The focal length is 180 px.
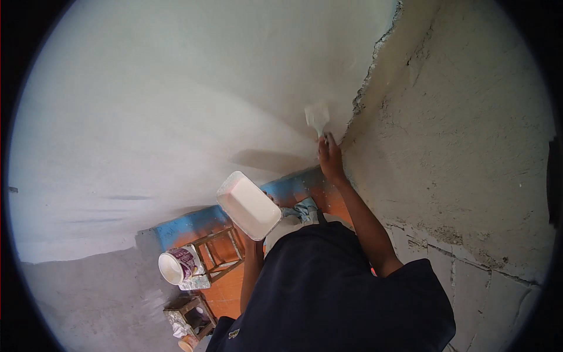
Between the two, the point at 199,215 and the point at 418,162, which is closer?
the point at 418,162

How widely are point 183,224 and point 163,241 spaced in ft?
1.305

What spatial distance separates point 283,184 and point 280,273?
1214mm

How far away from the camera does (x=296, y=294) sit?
0.852ft

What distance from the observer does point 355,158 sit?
3.768 feet

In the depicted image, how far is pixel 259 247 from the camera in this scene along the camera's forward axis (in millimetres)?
508

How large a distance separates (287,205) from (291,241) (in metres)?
1.030

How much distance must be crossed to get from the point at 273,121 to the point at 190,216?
1681 millimetres

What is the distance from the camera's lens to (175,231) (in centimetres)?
172.1

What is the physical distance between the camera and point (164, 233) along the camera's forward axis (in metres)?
1.731

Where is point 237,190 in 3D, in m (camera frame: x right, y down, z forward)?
(-0.147, 0.024, 0.540)

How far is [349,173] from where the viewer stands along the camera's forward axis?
4.674 feet

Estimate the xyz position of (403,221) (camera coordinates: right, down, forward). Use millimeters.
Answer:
(607, 201, 772)

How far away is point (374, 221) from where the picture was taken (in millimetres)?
423

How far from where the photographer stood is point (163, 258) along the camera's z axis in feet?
2.555

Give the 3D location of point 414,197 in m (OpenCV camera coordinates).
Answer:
(0.533, 0.060, 0.608)

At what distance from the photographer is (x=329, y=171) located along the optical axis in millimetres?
465

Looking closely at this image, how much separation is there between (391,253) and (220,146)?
56.4 centimetres

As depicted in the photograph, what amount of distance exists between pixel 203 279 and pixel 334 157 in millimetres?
1022
